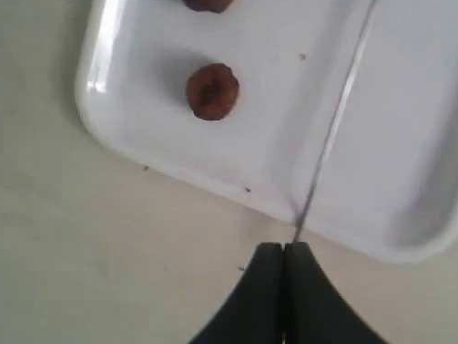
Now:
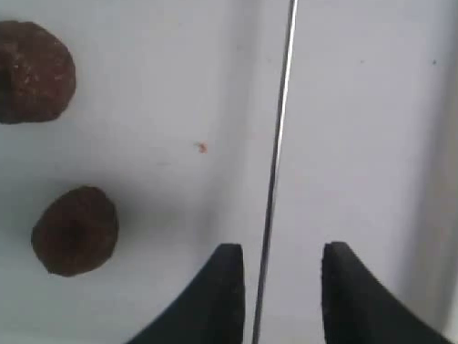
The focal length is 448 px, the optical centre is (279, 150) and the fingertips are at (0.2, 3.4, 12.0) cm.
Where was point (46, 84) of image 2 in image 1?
out of view
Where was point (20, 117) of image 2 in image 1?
[202, 4]
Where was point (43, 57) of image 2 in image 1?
out of view
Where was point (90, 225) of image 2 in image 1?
[224, 85]
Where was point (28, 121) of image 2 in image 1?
[205, 10]
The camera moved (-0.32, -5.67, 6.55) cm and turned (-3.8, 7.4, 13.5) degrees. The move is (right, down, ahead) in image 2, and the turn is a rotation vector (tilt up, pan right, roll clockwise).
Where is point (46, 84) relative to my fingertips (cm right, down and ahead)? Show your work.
Match in image 1: out of view, so can't triangulate
Depth by eye ≈ 12.7 cm
Right of the camera = (x - centre x) · depth / focal length = (46 - 279) · 12.7 / 448 = -6.6 cm
Down from the camera = (y - centre y) · depth / focal length = (84 - 150) · 12.7 / 448 = -1.9 cm
From the fingertips = (right, down, depth) - fingertips = (-6.6, -1.9, 12.7) - (0.2, 3.4, 12.0) = (-6.8, -5.3, 0.7) cm
Between the fingers? no
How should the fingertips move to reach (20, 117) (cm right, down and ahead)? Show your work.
Match in image 1: (202, 4)
Lens distortion: small
With the camera's turn undone = (202, 4) rotated by (3.8, -7.4, -13.5) degrees = (101, -5)
Disparity in y = -5 - 117 = -122 px
Pixels from centre = -5 - 150 = -155 px
Depth = (focal length · move down - pixels from centre · move ahead) / disparity = (448 · (-5.67) - (-155) · 6.55) / (-122) = (-2540.16 - (-1015.25)) / (-122) = -1524.91 / (-122) = 12.5 cm
Right of the camera = (x - centre x) · depth / focal length = (20 - 279) · 12.5 / 448 = -7.2 cm
Down from the camera = (y - centre y) · depth / focal length = (117 - 150) · 12.5 / 448 = -0.9 cm
From the fingertips = (right, down, depth) - fingertips = (-7.2, -0.9, 12.5) - (0.2, 3.4, 12.0) = (-7.4, -4.3, 0.5) cm
Between the fingers? no
